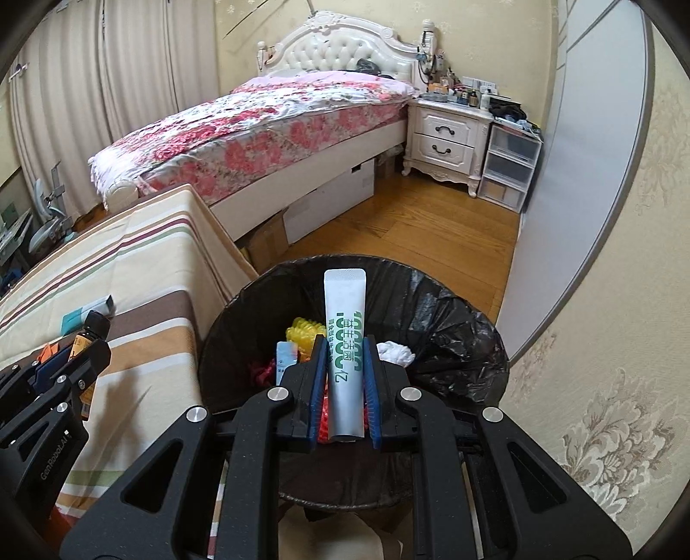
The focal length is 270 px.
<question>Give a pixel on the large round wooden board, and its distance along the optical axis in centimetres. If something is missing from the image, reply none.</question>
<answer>none</answer>
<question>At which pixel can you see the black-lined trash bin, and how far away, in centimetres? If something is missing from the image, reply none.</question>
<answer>column 431, row 310, 27.7 cm</answer>
